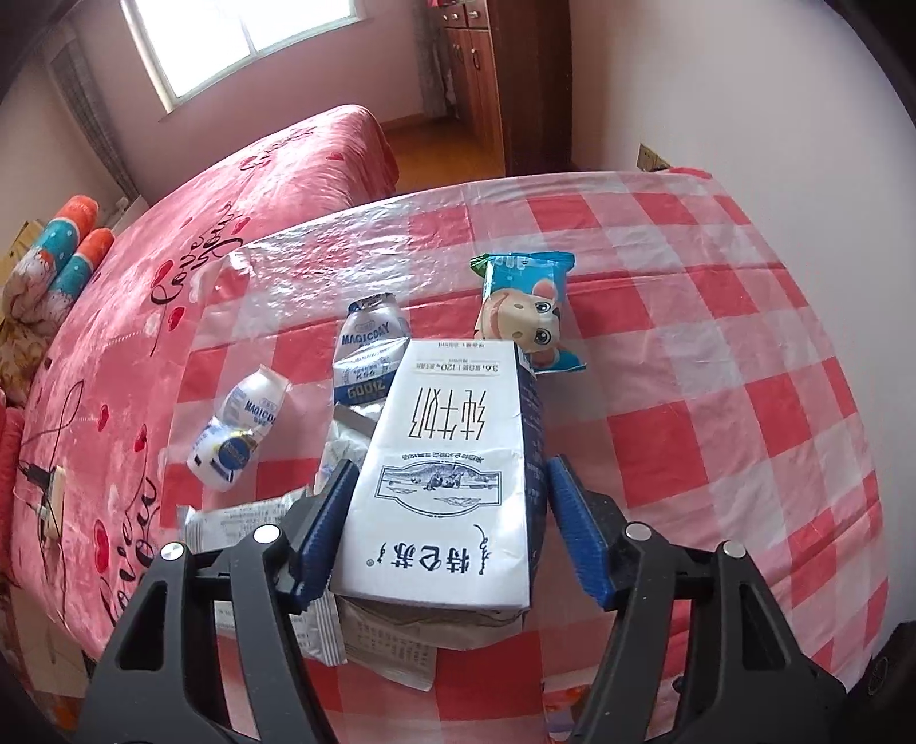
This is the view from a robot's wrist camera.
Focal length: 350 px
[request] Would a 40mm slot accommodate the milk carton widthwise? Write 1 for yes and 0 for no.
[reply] 0
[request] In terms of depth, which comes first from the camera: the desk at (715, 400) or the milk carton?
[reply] the milk carton
